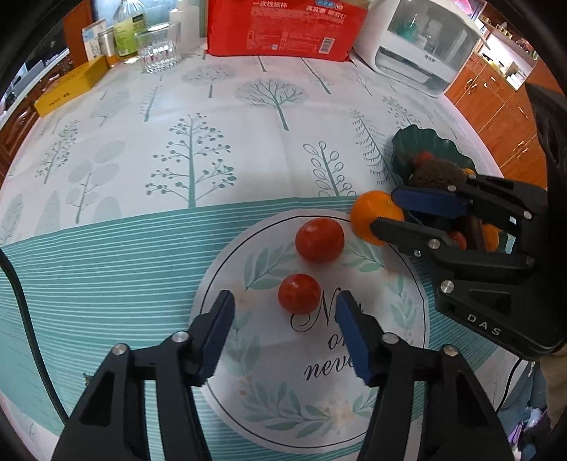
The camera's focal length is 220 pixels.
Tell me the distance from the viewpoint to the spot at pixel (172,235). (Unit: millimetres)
153
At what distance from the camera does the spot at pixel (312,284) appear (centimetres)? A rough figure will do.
14
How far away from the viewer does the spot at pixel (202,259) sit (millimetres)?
151
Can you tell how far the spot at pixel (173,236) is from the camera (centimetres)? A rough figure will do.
15
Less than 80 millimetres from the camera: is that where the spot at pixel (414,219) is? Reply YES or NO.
NO
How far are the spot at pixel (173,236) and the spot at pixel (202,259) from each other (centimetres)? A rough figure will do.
3
